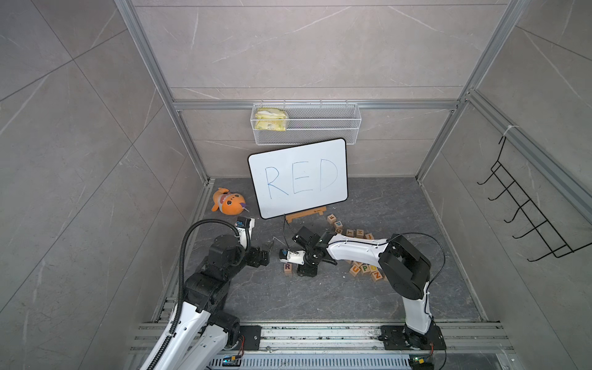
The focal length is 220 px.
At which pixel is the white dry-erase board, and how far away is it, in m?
(290, 180), 0.953 m
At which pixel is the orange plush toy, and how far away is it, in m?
(231, 203), 1.012 m
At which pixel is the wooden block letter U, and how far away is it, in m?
(355, 270), 0.875 m
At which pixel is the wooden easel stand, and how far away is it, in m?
(321, 211), 1.040 m
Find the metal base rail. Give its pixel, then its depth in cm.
(257, 342), 74.5 cm
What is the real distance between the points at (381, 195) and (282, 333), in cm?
77.3
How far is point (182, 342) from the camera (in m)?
0.442
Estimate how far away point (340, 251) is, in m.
0.622
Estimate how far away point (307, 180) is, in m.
0.982
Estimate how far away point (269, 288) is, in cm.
85.9
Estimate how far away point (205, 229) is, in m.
1.032
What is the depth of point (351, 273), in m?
0.886
